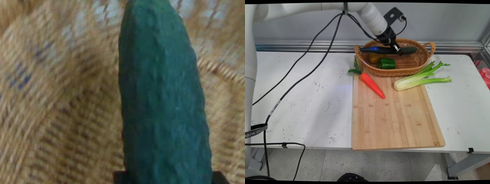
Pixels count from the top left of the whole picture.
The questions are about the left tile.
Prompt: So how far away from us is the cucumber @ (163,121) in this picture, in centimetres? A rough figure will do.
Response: 16 centimetres

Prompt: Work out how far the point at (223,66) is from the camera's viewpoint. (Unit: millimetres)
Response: 289 millimetres

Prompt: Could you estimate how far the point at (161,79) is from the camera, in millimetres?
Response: 166 millimetres

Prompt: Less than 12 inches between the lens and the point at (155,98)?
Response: yes

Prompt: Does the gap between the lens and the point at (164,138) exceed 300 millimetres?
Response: no

